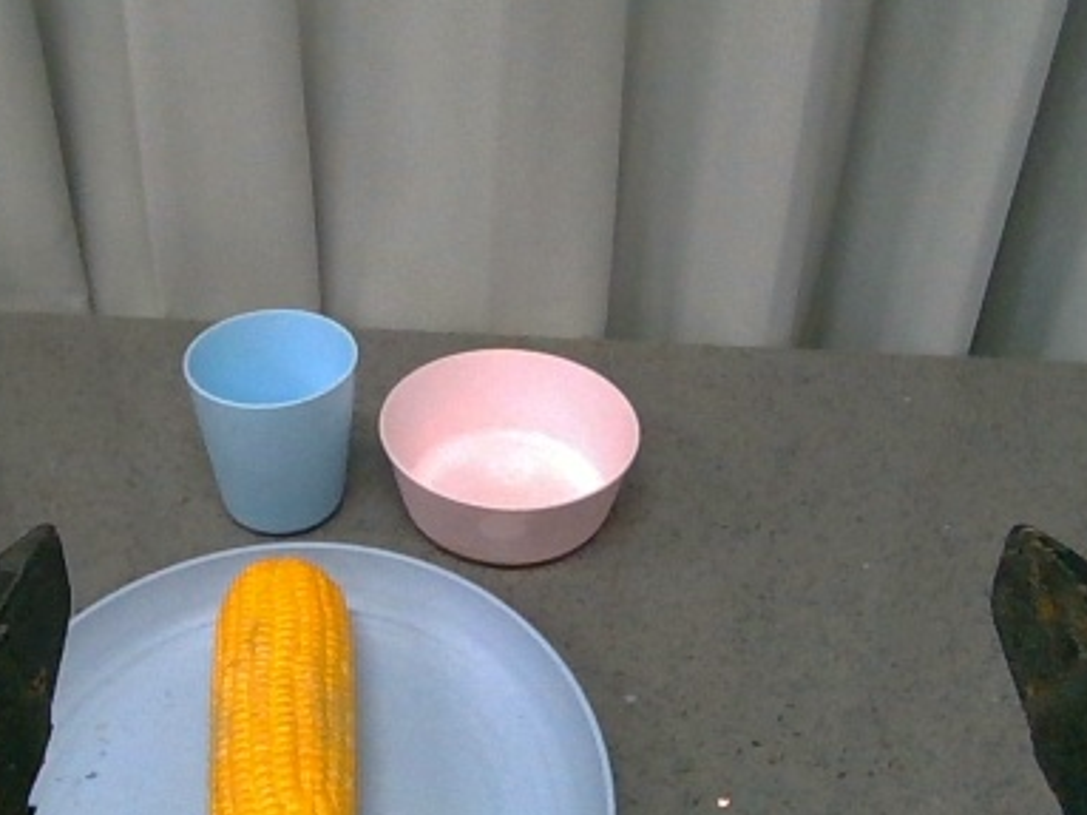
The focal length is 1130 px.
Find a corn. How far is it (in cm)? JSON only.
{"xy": [285, 691], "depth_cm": 38.7}
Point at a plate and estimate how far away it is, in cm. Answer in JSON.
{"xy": [486, 796], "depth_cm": 40.0}
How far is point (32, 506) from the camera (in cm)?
54.7
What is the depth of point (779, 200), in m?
0.625
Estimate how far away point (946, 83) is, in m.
0.599
